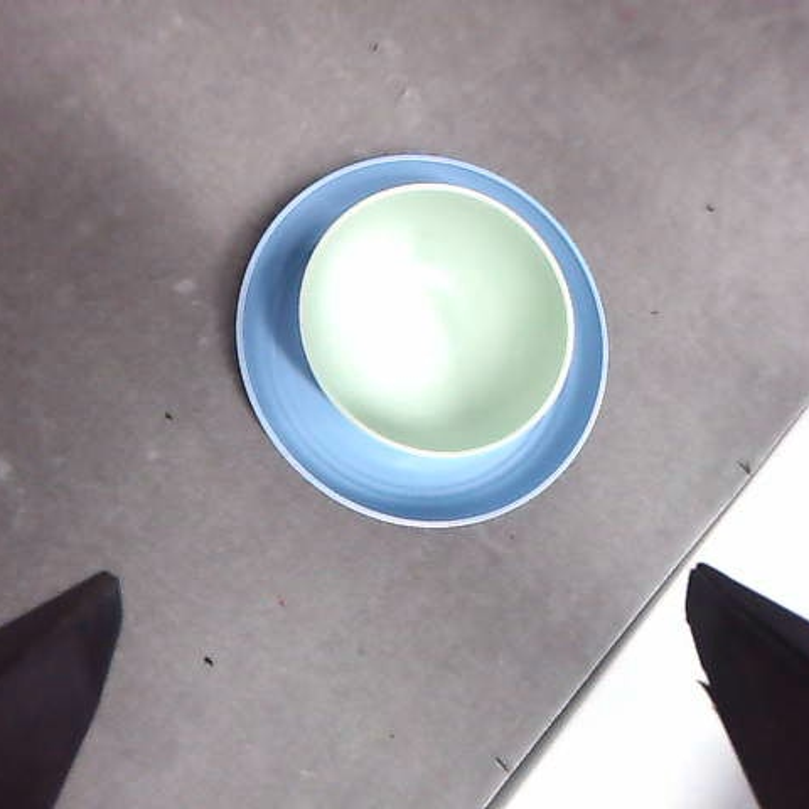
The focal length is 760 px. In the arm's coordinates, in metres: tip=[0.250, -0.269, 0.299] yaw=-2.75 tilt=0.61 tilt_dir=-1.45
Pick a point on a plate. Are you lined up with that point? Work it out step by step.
Plate: pixel (363, 464)
Going straight down, the gripper lands at: (311, 586)
Error right in the image ≈ 0.025 m
Error up in the image ≈ 0.062 m
Image right, in the arm's axes = (cos(yaw), sin(yaw)) = (cos(-2.75), sin(-2.75)) = (-0.924, -0.382)
Image up, in the arm's axes = (-sin(yaw), cos(yaw)) = (0.382, -0.924)
Move = error right · image right + error up · image up = 0.025 · (-0.924, -0.382) + 0.062 · (0.382, -0.924) = (0.001, -0.067) m
New position = tip + move = (0.250, -0.269) + (0.001, -0.067) = (0.251, -0.336) m
Distance to move = √(0.001² + (-0.067)²) = 0.067 m
Lined up (within 0.02 m)? 0.067 ≥ 0.02, so no
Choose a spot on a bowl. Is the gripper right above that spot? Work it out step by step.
Bowl: pixel (437, 319)
Going straight down, the gripper lands at: (311, 586)
Error right in the image ≈ 0.065 m
Error up in the image ≈ 0.143 m
Image right, in the arm's axes = (cos(yaw), sin(yaw)) = (cos(-2.75), sin(-2.75)) = (-0.924, -0.382)
Image up, in the arm's axes = (-sin(yaw), cos(yaw)) = (0.382, -0.924)
Move = error right · image right + error up · image up = 0.065 · (-0.924, -0.382) + 0.143 · (0.382, -0.924) = (-0.005, -0.157) m
New position = tip + move = (0.250, -0.269) + (-0.005, -0.157) = (0.245, -0.426) m
Distance to move = √((-0.005)² + (-0.157)²) = 0.157 m
Lined up (within 0.02 m)? 0.157 ≥ 0.02, so no
